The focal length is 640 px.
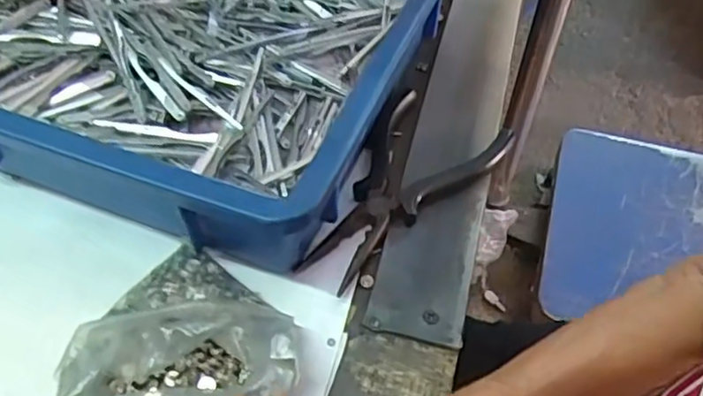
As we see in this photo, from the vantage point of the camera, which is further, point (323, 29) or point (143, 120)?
point (323, 29)

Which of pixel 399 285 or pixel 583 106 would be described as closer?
pixel 399 285

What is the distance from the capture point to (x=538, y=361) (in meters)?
0.277

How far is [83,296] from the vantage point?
1.146 ft

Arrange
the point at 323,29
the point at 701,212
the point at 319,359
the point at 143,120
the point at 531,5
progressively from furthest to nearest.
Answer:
the point at 531,5 > the point at 701,212 > the point at 323,29 > the point at 143,120 > the point at 319,359

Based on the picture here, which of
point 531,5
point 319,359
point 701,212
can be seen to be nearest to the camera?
point 319,359

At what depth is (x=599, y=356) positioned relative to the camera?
281 mm

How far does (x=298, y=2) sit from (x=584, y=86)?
1.128 metres

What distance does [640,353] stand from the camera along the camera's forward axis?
28.8 centimetres

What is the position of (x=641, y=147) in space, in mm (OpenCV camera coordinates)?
(527, -92, 1168)

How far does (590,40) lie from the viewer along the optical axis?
61.34 inches

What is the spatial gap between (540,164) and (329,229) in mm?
1032

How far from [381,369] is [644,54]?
1.437 meters

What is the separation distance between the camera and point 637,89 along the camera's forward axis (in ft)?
4.790

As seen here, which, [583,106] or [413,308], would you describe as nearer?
[413,308]

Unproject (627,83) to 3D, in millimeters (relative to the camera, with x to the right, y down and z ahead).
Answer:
(636, -264, 1481)

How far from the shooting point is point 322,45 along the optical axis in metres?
0.460

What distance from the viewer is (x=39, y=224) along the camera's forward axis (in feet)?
1.254

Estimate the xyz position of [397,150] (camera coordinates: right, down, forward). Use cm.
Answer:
(3.0, -3.1, 41.7)

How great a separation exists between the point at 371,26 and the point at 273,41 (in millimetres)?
74

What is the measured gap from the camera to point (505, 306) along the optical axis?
3.620ft

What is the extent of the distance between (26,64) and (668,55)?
4.785ft

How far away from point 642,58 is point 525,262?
0.704m
